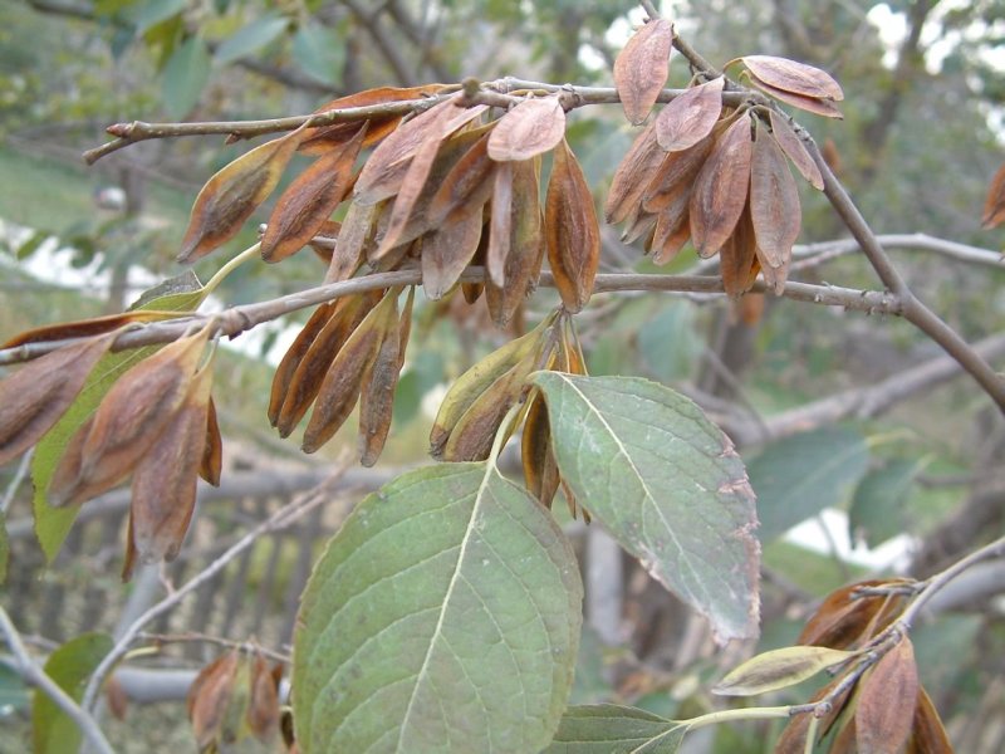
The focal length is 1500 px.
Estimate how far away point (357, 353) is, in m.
0.279
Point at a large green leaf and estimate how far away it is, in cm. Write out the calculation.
Position in the image: (89, 404)
Edge pixels: (37, 534), (177, 278)
Size in the image = √((177 − 37)² + (534 − 278)²) = 292 px
Real size ≈ 5.4 cm
Distance from the camera = focal length × real size ÷ size in the image = 1500 × 5.4 ÷ 292 = 27.7 cm
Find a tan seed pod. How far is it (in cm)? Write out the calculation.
Position in the image: (570, 230)
Edge pixels: (564, 140), (578, 311)
Size in the image = √((578 − 564)² + (311 − 140)²) = 172 px
Real size ≈ 3.2 cm
Distance from the camera = focal length × real size ÷ size in the image = 1500 × 3.2 ÷ 172 = 27.9 cm
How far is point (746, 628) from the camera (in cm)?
24.7
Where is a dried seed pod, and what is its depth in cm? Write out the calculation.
Position in the image: (170, 480)
Edge pixels: (130, 578), (207, 365)
Size in the image = √((207 − 130)² + (578 − 365)²) = 226 px
Real size ≈ 3.7 cm
Distance from the camera = focal length × real size ÷ size in the image = 1500 × 3.7 ÷ 226 = 24.6 cm
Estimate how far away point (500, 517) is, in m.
0.261
